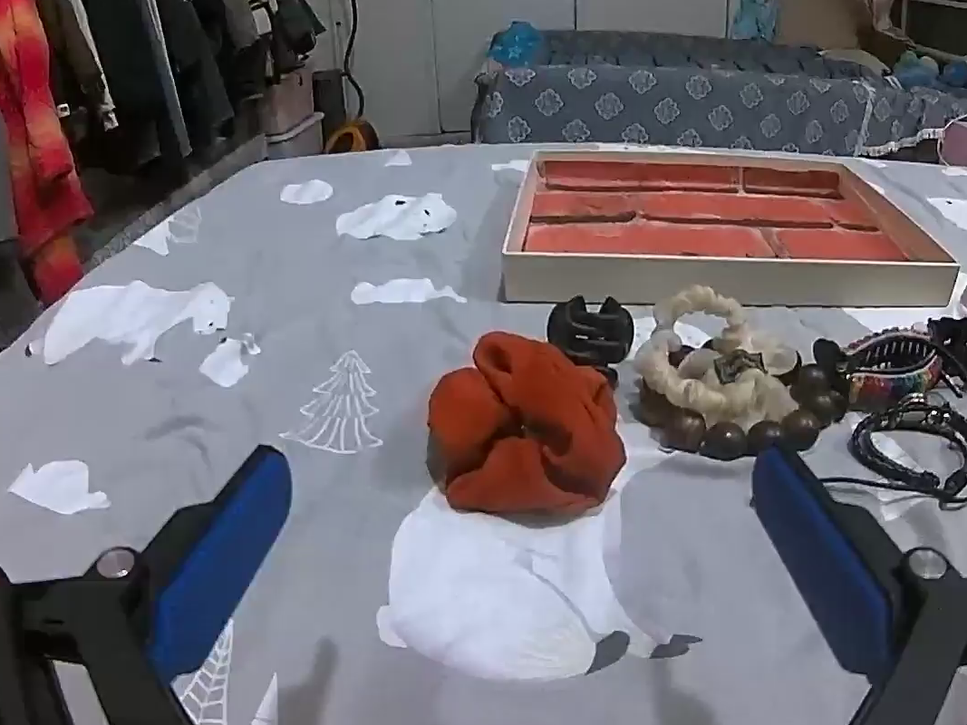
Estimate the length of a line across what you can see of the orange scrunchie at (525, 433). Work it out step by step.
True span ~ 7.3 cm
Opposite edges: (428, 421), (614, 426)
Apparent span = sqrt((614 - 428)**2 + (426 - 421)**2) = 186 px
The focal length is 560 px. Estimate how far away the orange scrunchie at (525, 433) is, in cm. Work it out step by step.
Depth = focal length * true span / apparent span = 560 * 7.3 / 186 = 22.0 cm
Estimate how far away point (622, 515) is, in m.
0.205
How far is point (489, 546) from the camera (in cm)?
19.6
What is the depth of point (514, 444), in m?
0.206
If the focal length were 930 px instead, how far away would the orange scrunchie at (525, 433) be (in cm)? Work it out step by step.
Depth = focal length * true span / apparent span = 930 * 7.3 / 186 = 36.5 cm
